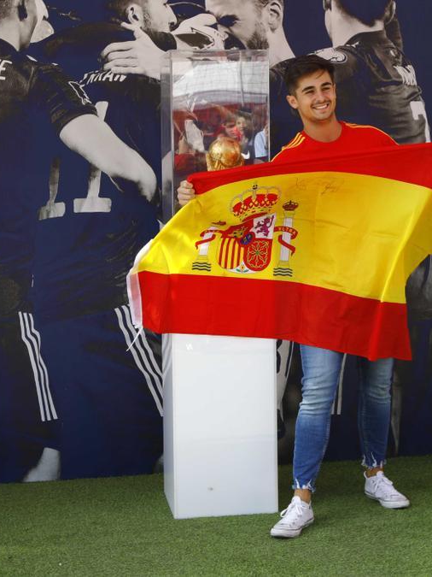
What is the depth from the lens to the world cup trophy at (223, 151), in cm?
380.5
